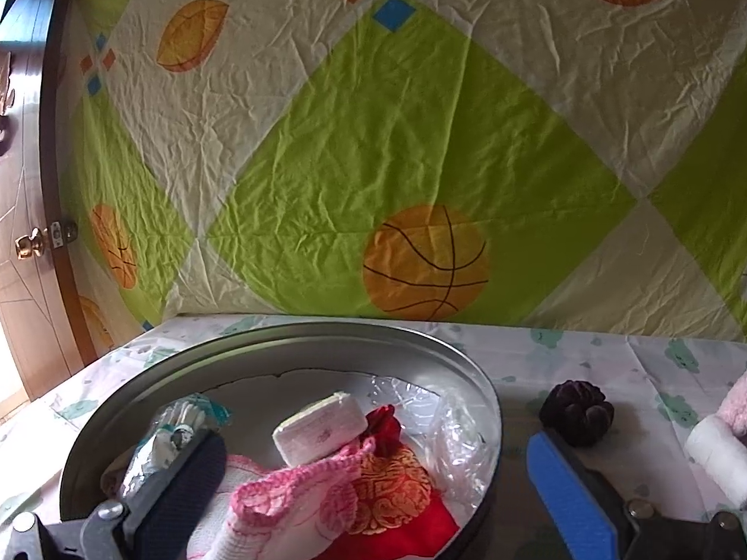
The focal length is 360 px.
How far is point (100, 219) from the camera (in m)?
0.51
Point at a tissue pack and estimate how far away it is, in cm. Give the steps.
Location: (322, 428)
Endpoints: (279, 452), (360, 407)
Apparent span = sqrt((360 - 279)**2 + (452 - 407)**2) = 93 px
Physical span ~ 5.1 cm
Distance = focal length * physical span / apparent span = 360 * 5.1 / 93 = 19.7 cm
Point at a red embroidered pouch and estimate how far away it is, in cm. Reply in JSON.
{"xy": [392, 493], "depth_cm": 16.4}
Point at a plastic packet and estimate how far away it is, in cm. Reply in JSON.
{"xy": [172, 428], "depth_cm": 19.5}
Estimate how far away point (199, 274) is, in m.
0.50
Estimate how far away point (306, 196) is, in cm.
39.7
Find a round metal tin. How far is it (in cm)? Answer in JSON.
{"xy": [463, 362], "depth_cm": 23.5}
